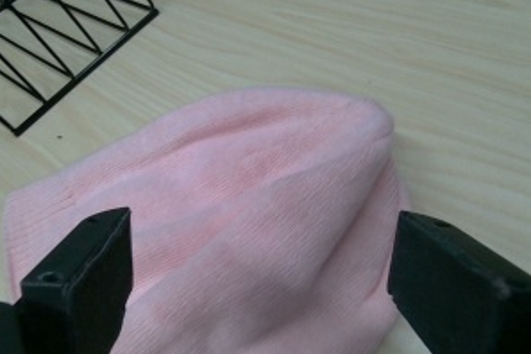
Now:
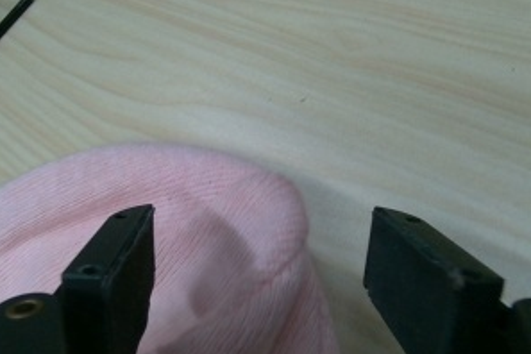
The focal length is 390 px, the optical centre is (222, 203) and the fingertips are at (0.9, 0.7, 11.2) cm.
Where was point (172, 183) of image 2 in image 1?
[302, 106]
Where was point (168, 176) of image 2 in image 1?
[300, 102]
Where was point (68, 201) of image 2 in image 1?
[231, 115]
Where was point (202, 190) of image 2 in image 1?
[321, 111]
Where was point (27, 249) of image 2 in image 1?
[195, 147]
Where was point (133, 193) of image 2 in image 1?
[274, 113]
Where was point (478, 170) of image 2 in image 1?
[487, 121]
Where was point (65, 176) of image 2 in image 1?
[227, 101]
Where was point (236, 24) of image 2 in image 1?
[320, 36]
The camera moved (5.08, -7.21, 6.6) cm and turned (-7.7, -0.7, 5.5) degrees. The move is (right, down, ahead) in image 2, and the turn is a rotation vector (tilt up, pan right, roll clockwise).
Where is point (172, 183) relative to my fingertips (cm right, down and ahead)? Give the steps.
Same point in image 1: (302, 106)
Lens distortion: small
Without the rotation = (302, 106) rotated by (7.7, 0.7, -5.5) degrees = (298, 40)
Disparity in y = 40 - 183 = -143 px
Pixels from centre = 40 - 203 = -163 px
Depth = (focal length · move down - pixels from centre · move ahead) / disparity = (390 · (-7.21) - (-163) · 6.6) / (-143) = (-2811.9 - (-1075.8)) / (-143) = -1736.1 / (-143) = 12.1 cm
Right of the camera = (x - centre x) · depth / focal length = (172 - 222) · 12.1 / 390 = -1.6 cm
Down from the camera = (y - centre y) · depth / focal length = (183 - 203) · 12.1 / 390 = -0.6 cm
Offset = (right, down, depth) - fingertips = (-1.6, -0.6, 12.1) - (0.9, 0.7, 11.2) = (-2.5, -1.3, 0.9) cm
Would the fingertips close on that exact spot? maybe
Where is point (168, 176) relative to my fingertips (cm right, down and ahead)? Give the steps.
Same point in image 1: (300, 102)
Lens distortion: small
Without the rotation = (300, 102) rotated by (7.7, 0.7, -5.5) degrees = (296, 36)
Disparity in y = 36 - 176 = -140 px
Pixels from centre = 36 - 203 = -167 px
Depth = (focal length · move down - pixels from centre · move ahead) / disparity = (390 · (-7.21) - (-167) · 6.6) / (-140) = (-2811.9 - (-1102.2)) / (-140) = -1709.7 / (-140) = 12.2 cm
Right of the camera = (x - centre x) · depth / focal length = (168 - 222) · 12.2 / 390 = -1.7 cm
Down from the camera = (y - centre y) · depth / focal length = (176 - 203) · 12.2 / 390 = -0.8 cm
Offset = (right, down, depth) - fingertips = (-1.7, -0.8, 12.2) - (0.9, 0.7, 11.2) = (-2.6, -1.5, 1.0) cm
Would the fingertips close on that exact spot? maybe
